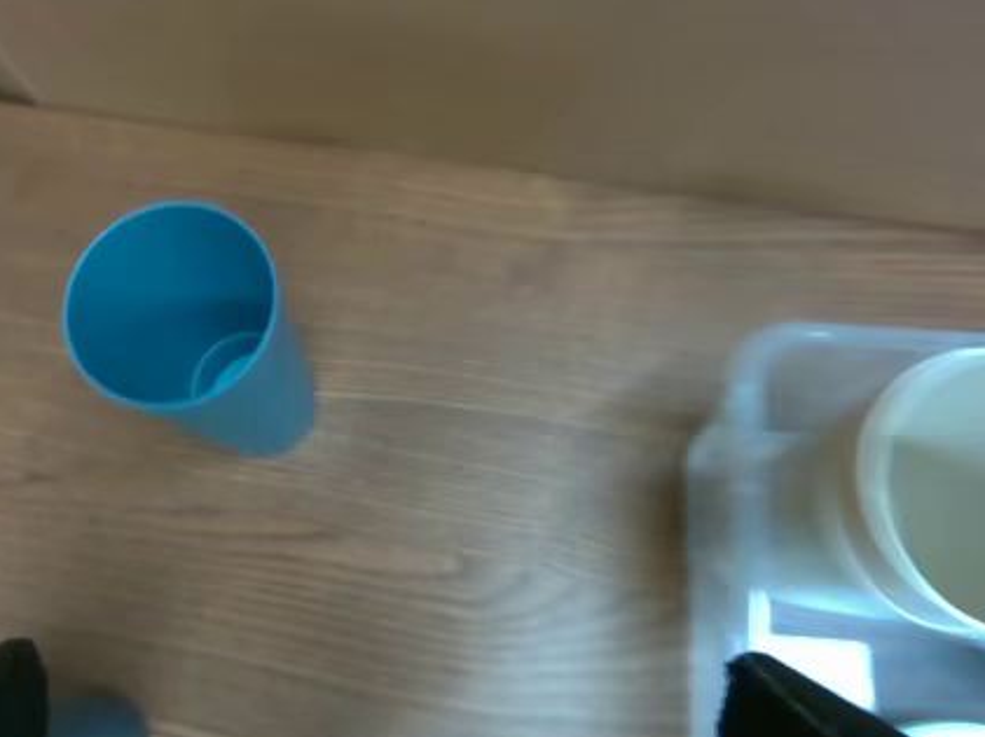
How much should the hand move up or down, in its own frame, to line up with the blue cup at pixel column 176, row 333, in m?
It's 0.07 m down.
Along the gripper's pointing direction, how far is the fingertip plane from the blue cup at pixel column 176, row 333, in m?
0.31 m more.
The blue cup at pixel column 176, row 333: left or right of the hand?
Going by the photo, left.
